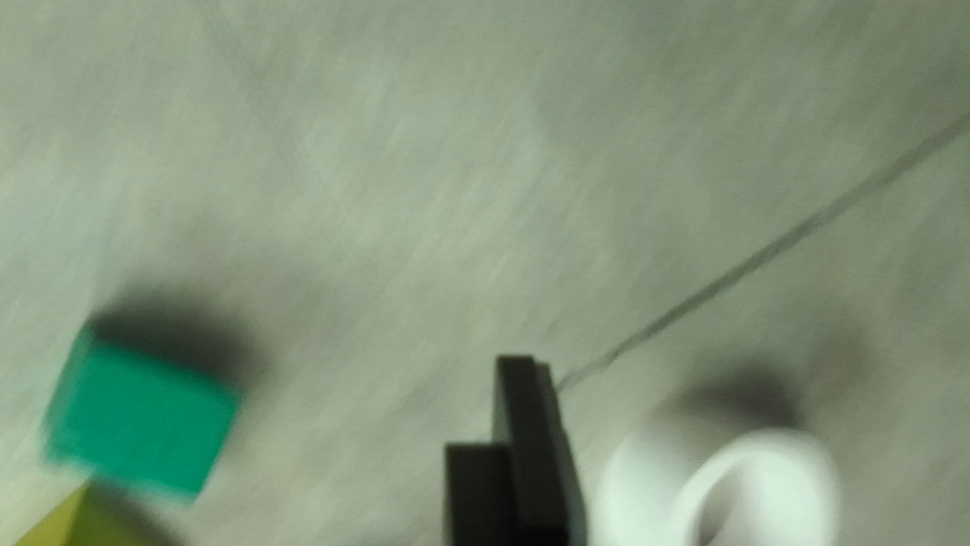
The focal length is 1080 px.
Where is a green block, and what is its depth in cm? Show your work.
Position in the image: (141, 416)
Edges: (56, 389), (217, 455)
Span in the image = √((217 − 56)² + (455 − 389)²) = 174 px
True span ≈ 4.4 cm
Depth = focal length × true span ÷ span in the image = 1080 × 4.4 ÷ 174 = 27.3 cm
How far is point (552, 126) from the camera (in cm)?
32.4
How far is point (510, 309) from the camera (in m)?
0.33
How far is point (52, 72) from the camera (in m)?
0.28
